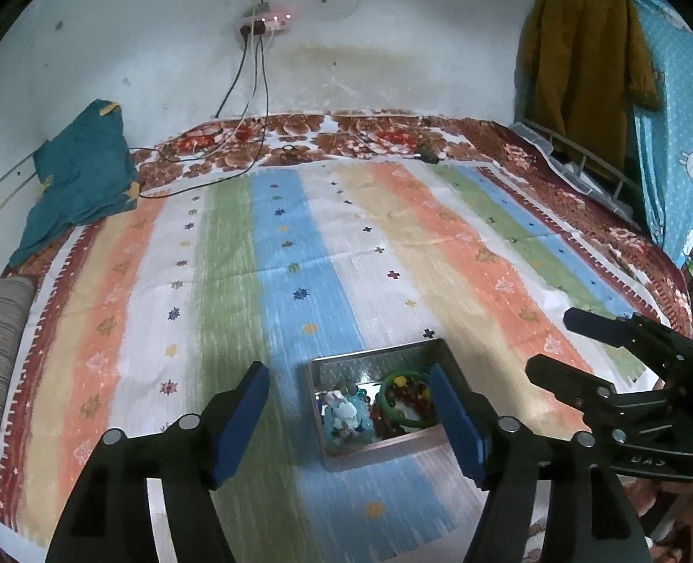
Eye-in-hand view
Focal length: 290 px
### Does the point at (580, 358) lie beyond 0.2 meters of the camera? Answer yes or no.
yes

### Does the point at (489, 314) lie beyond 0.74 meters of the camera? Answer yes or no.
no

### Does the point at (261, 117) lie beyond 2 meters of the camera? Answer yes or no.
no

### Does the point at (164, 375) lie beyond 0.61 meters of the camera? Answer yes or no.
no

